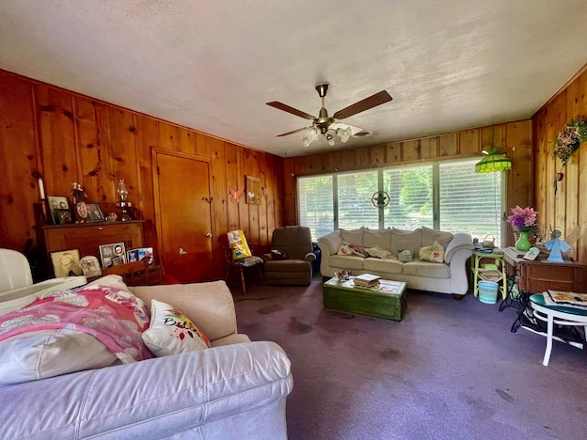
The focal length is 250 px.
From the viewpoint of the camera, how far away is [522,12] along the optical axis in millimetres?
1580

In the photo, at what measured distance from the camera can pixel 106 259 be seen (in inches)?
94.9

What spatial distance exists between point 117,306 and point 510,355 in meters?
2.90

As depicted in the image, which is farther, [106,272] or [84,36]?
[106,272]

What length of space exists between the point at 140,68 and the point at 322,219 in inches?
157

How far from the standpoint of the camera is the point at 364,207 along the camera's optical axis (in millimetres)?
4902

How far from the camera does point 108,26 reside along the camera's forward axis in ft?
5.21

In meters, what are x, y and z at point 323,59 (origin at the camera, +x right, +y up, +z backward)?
(0.23, 1.27, -2.01)

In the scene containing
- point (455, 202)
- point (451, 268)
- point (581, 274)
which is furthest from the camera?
point (455, 202)

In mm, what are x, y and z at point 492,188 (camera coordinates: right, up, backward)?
(3020, 478, -3857)

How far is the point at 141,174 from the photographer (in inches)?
121

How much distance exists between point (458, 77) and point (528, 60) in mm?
483

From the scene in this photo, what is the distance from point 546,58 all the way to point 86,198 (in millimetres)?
4303

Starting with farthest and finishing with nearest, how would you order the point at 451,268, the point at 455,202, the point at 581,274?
the point at 455,202
the point at 451,268
the point at 581,274

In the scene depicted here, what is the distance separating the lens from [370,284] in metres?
2.95

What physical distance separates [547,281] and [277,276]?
3213 mm

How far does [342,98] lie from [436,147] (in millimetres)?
2316

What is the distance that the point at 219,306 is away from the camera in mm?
1634

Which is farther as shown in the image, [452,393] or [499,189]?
[499,189]

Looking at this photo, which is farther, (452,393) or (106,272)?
(106,272)

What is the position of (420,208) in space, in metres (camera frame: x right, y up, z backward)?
(2.19, 0.20, -4.36)

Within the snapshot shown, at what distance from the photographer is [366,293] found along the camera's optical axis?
9.47 feet

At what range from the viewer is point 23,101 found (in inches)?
85.6
